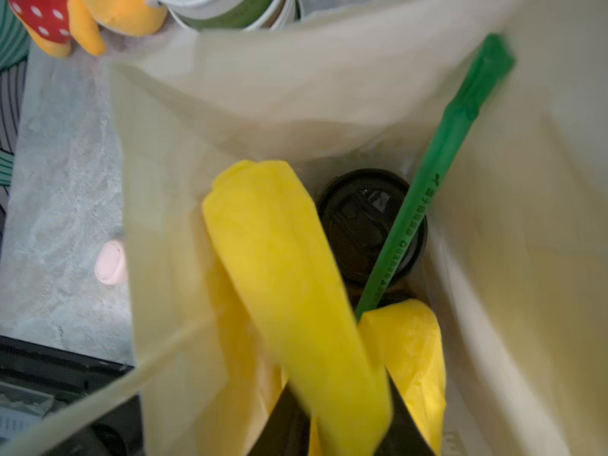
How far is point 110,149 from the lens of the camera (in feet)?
1.280

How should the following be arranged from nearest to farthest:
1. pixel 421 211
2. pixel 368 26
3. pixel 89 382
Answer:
pixel 368 26
pixel 421 211
pixel 89 382

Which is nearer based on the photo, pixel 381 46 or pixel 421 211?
pixel 381 46

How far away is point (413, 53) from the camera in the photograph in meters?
0.066

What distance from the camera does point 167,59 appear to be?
2.68 inches

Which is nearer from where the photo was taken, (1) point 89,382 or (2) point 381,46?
(2) point 381,46

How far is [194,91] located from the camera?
0.254ft

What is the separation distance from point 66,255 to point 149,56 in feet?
1.492

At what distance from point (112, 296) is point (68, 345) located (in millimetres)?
94

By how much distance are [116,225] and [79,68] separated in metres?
0.209

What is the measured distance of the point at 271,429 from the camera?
0.233ft

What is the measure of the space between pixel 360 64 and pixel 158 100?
0.057 m

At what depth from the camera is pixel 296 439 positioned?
0.221ft

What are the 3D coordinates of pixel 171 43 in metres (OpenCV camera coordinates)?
(-0.030, -0.041, 0.065)

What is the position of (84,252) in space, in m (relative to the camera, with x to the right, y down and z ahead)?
(-0.299, 0.031, 0.402)

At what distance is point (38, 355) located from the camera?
0.423m

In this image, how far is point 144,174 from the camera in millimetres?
74
